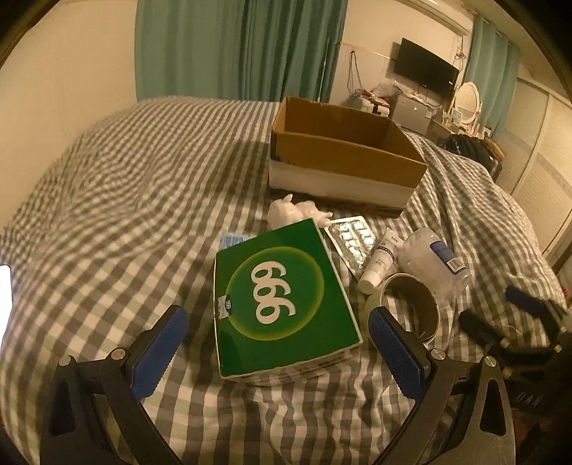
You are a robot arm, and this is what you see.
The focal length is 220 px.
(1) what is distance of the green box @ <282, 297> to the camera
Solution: approximately 11.5cm
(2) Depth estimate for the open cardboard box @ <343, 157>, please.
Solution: approximately 23.9cm
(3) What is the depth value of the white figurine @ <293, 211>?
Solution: approximately 24.2cm
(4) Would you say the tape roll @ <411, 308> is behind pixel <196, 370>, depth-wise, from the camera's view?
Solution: yes
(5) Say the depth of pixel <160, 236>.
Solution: approximately 21.7cm
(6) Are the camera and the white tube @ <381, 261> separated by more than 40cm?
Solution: no
